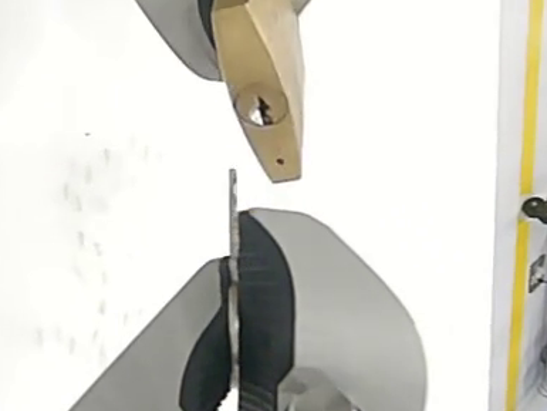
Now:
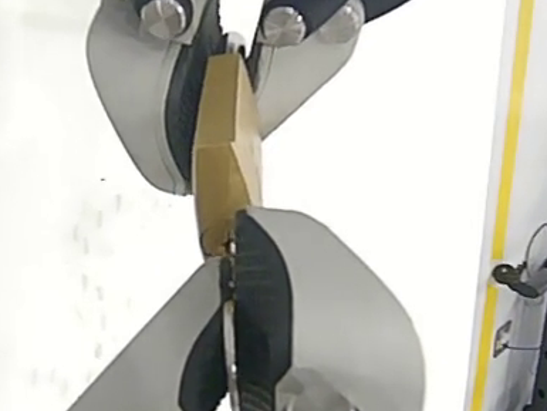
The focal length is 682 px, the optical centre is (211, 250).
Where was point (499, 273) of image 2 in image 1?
[529, 207]
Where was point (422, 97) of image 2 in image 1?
[421, 25]
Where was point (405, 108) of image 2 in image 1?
[404, 38]
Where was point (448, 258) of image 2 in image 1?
[462, 190]
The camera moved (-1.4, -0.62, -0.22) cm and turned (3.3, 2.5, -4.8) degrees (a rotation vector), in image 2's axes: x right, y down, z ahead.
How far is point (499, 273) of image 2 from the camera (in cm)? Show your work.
Same point in image 1: (529, 207)
Lens distortion: small
Corrected for the turn = (529, 207) rotated by (-3.3, -2.5, 4.8) degrees = (494, 272)
Shift in x = 494 - 499 = -5 px, too small to triangulate
Depth by eye ≈ 223.3 cm
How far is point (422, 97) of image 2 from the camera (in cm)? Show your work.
Same point in image 1: (421, 25)
Lens distortion: small
Corrected for the turn = (421, 25) rotated by (-3.3, -2.5, 4.8) degrees = (402, 87)
Shift in x = 402 - 422 = -20 px
Pixels from centre = 402 - 211 = 191 px
Depth = (focal length * move right - pixels from centre * move ahead) / shift = (682 * (-1.4) - 191 * (-0.22)) / (-20) = (-954.8 - (-42.02)) / (-20) = -912.78 / (-20) = 45.6 cm
